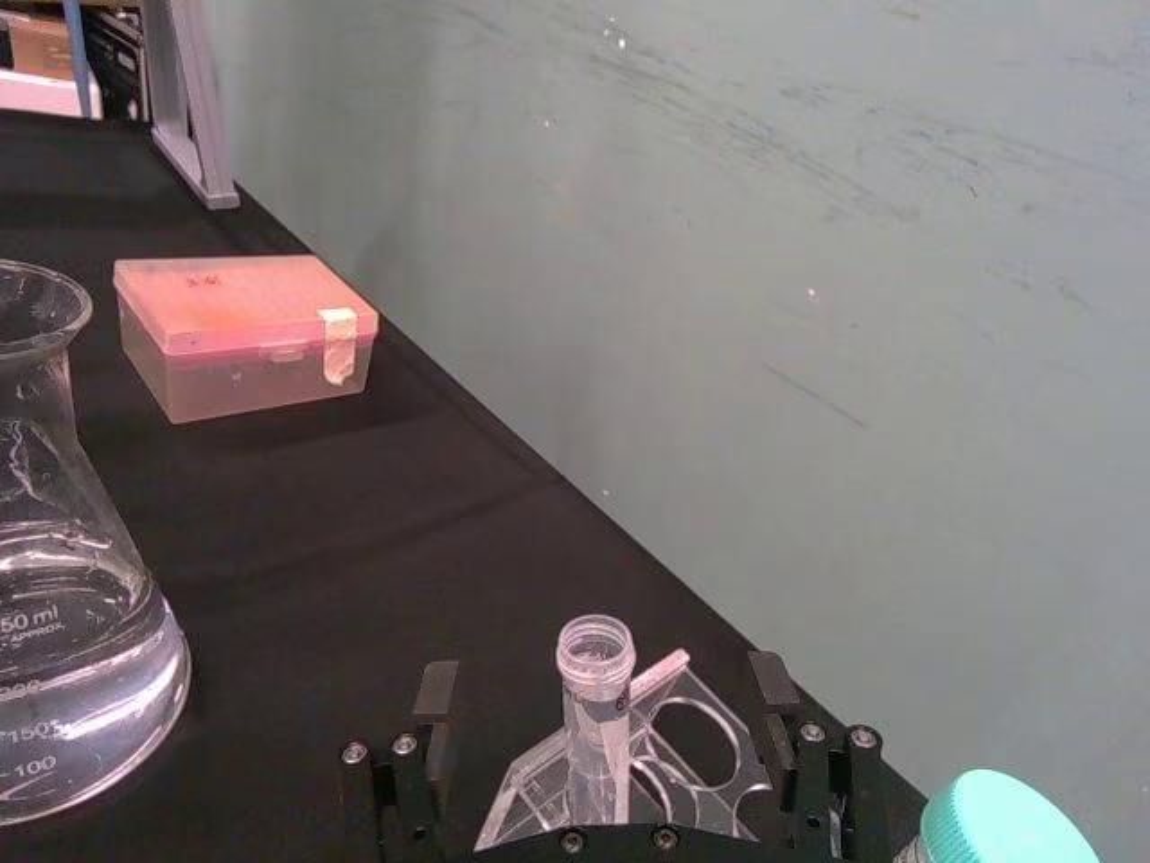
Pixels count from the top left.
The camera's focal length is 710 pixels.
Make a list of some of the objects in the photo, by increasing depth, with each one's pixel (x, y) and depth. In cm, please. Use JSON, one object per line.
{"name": "bottle with turquoise cap", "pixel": [987, 815], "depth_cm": 15.6}
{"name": "clear plastic tube", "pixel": [595, 653], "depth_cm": 16.9}
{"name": "glass flask", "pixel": [96, 662], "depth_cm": 20.0}
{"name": "pink plastic box", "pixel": [218, 337], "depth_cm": 35.3}
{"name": "gray metal frame", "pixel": [185, 108], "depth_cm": 63.8}
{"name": "brown cardboard box", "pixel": [40, 47], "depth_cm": 134.3}

